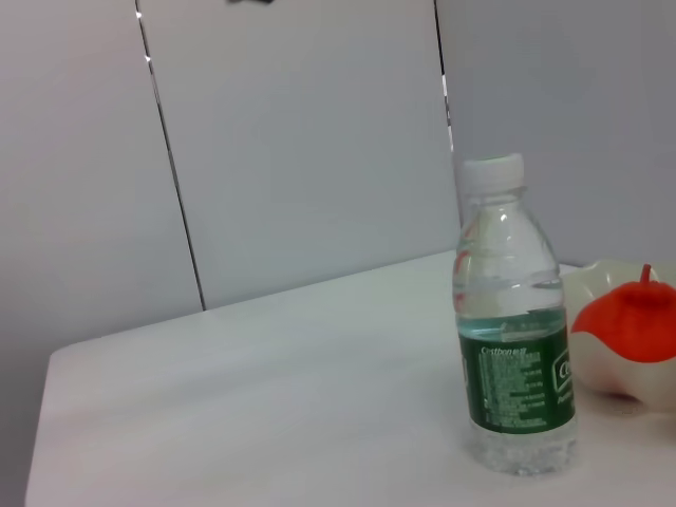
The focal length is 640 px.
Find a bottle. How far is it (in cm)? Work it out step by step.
Position in the image: (508, 289)
Edge pixels: (491, 160), (530, 475)
Apparent size = sqrt((530 - 491)^2 + (475 - 160)^2) = 317 px
True size: about 17.5 cm
Depth = focal length * true size / apparent size = 640 * 17.5 / 317 = 35.3 cm
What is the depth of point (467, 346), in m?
0.358
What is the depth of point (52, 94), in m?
0.754
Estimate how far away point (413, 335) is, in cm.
62.1
